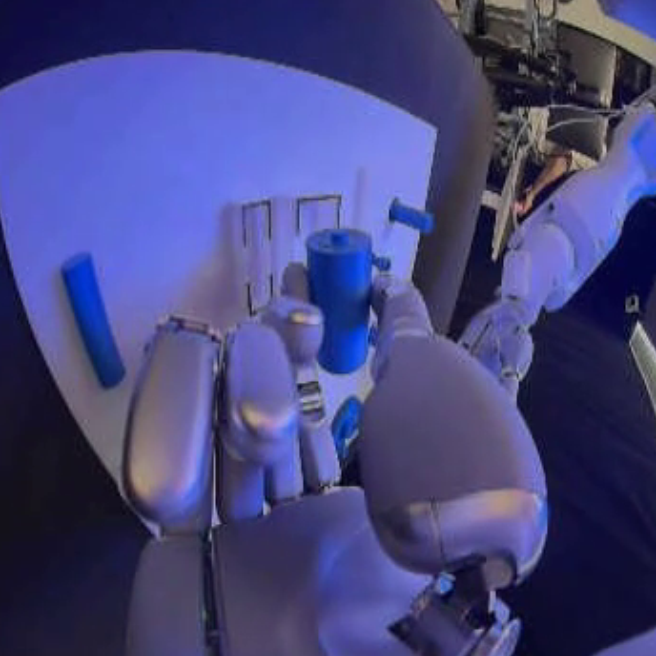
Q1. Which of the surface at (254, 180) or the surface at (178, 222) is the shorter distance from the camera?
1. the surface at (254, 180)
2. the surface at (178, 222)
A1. 2. the surface at (178, 222)

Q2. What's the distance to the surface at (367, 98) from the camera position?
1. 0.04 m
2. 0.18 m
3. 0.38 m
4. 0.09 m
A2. 2. 0.18 m

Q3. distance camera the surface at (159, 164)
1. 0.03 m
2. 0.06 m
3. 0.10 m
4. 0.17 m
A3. 3. 0.10 m

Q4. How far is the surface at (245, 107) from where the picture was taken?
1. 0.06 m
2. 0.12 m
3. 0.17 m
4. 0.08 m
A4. 2. 0.12 m

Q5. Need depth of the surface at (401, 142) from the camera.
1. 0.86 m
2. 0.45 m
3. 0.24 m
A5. 3. 0.24 m

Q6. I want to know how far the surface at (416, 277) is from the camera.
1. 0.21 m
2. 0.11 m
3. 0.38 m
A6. 3. 0.38 m

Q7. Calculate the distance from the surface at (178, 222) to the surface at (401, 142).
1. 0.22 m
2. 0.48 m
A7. 1. 0.22 m

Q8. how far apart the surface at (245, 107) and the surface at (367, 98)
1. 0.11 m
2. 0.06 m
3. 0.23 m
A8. 1. 0.11 m

